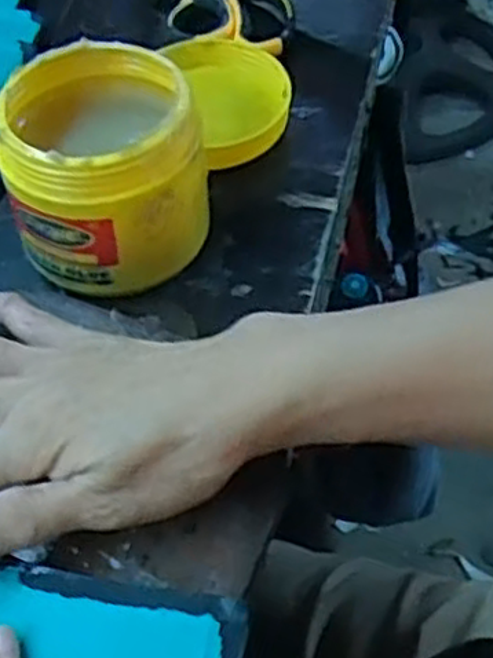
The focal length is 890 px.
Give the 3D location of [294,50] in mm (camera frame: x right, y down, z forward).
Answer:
(29, -170, 553)

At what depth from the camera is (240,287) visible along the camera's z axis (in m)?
0.44

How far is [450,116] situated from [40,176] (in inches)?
52.03

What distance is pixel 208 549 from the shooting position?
0.33 m

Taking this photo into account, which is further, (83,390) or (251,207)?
(251,207)

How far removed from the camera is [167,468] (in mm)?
311

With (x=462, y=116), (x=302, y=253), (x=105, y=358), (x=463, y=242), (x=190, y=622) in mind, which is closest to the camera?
(x=190, y=622)

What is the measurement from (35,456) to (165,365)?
58 millimetres

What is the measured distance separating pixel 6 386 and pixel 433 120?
1.36 meters

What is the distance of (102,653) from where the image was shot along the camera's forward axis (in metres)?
0.30

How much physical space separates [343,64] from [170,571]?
0.35 metres

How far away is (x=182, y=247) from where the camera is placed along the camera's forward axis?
0.42m

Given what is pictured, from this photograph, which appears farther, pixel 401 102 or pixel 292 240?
pixel 401 102

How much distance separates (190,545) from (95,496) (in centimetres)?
4.6

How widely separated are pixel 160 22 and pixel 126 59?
0.517ft

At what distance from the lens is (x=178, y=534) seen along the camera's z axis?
33.4cm

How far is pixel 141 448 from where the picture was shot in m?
0.31

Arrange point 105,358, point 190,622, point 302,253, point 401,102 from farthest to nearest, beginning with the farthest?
point 401,102 → point 302,253 → point 105,358 → point 190,622

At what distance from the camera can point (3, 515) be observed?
0.31 m

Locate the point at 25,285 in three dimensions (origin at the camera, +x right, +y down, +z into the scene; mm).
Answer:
(-108, -21, 432)

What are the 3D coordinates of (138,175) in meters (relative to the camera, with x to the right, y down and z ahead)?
(-0.046, -0.065, 0.380)

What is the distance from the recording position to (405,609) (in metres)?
0.49

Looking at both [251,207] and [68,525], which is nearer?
[68,525]
